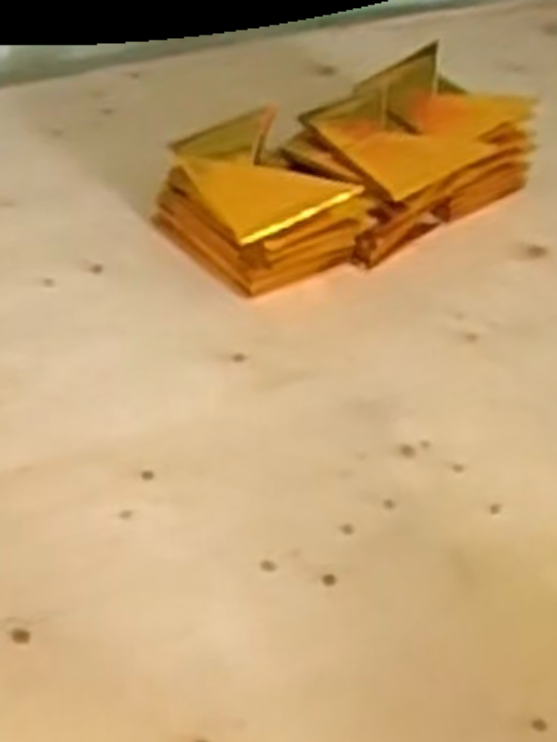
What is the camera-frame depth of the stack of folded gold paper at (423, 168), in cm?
81.3
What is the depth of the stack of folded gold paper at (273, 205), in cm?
75.2
